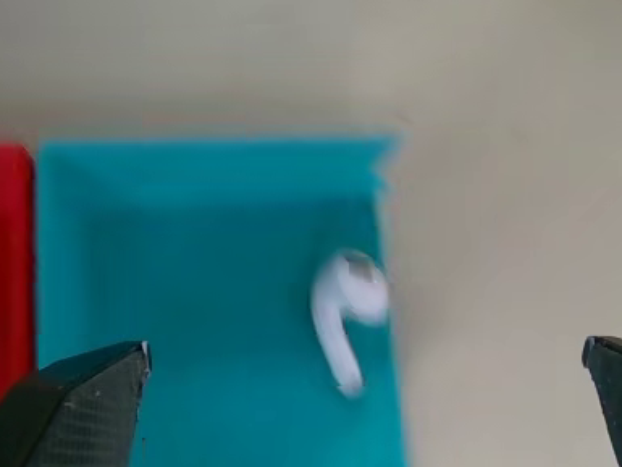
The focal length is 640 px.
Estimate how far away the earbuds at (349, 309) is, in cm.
15.0
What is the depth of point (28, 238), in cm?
13.8
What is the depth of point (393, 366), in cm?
15.7
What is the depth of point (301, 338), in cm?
15.5
